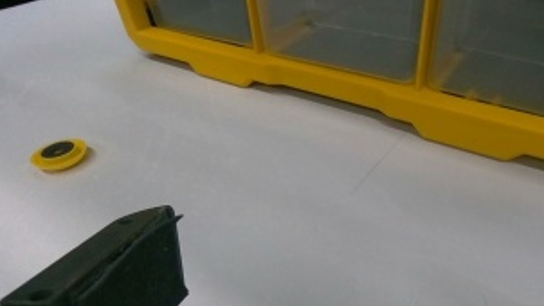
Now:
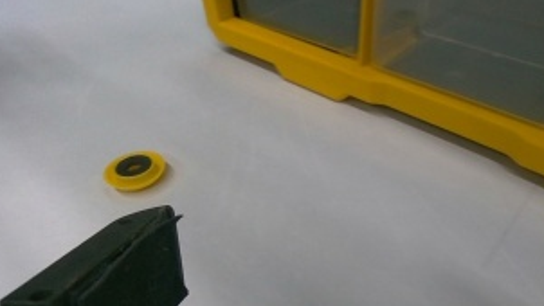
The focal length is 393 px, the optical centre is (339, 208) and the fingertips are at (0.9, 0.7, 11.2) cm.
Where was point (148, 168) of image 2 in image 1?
[70, 150]
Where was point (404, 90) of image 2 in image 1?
[293, 68]
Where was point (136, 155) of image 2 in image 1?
[60, 142]
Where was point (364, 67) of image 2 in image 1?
[261, 54]
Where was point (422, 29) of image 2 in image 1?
[314, 21]
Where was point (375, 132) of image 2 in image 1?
[275, 107]
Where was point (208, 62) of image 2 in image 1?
[130, 67]
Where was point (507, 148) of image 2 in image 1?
[377, 104]
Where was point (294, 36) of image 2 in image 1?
[203, 37]
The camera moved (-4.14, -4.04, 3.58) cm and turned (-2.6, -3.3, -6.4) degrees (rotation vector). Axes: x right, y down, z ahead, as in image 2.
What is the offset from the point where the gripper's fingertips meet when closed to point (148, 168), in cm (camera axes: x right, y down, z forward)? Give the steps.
Same point in image 1: (70, 150)
Lens distortion: small
Corrected for the turn = (70, 150) rotated by (2.6, 3.3, 6.4) degrees = (108, 106)
Parallax in y = 106 - 168 = -62 px
Pixels from centre = 106 - 208 = -102 px
Depth = (focal length · move down - pixels from centre · move ahead) / parallax = (393 · (-4.04) - (-102) · 3.58) / (-62) = (-1587.72 - (-365.16)) / (-62) = -1222.56 / (-62) = 19.7 cm
Right of the camera = (x - centre x) · depth / focal length = (148 - 339) · 19.7 / 393 = -9.6 cm
Down from the camera = (y - centre y) · depth / focal length = (168 - 208) · 19.7 / 393 = -2.0 cm
From the fingertips = (right, down, depth) - fingertips = (-9.6, -2.0, 19.7) - (0.9, 0.7, 11.2) = (-10.5, -2.7, 8.5) cm
Would the fingertips close on that exact spot? no
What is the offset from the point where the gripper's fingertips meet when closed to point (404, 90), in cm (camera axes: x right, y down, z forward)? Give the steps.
Same point in image 1: (293, 68)
Lens distortion: small
Corrected for the turn = (293, 68) rotated by (2.6, 3.3, 6.4) degrees = (332, 45)
Parallax in x = 332 - 404 = -72 px
Pixels from centre = 332 - 339 = -7 px
Depth = (focal length · move right - pixels from centre · move ahead) / parallax = (393 · (-4.14) - (-7) · 3.58) / (-72) = (-1627.02 - (-25.06)) / (-72) = -1601.96 / (-72) = 22.2 cm
Right of the camera = (x - centre x) · depth / focal length = (404 - 339) · 22.2 / 393 = 3.7 cm
Down from the camera = (y - centre y) · depth / focal length = (90 - 208) · 22.2 / 393 = -6.7 cm
From the fingertips = (right, down, depth) - fingertips = (3.7, -6.7, 22.2) - (0.9, 0.7, 11.2) = (2.8, -7.4, 11.0) cm
Would the fingertips close on that exact spot? no
